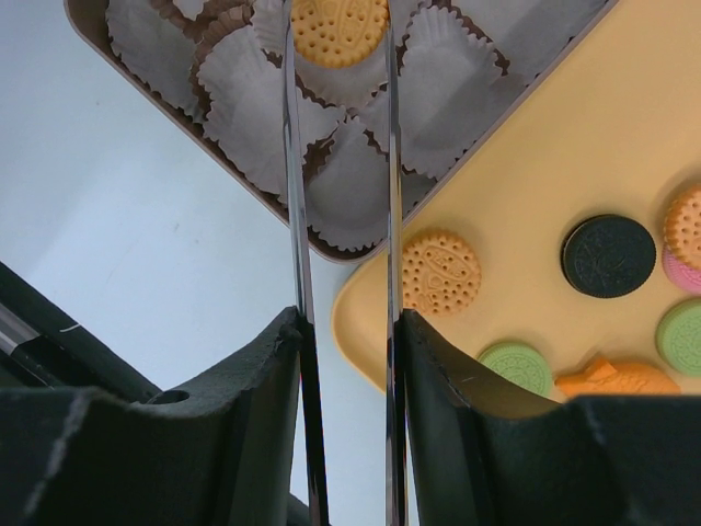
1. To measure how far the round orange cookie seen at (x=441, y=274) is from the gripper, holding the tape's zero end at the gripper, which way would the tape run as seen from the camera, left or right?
Right
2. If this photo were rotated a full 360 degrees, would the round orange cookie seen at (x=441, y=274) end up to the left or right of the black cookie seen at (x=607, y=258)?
Left
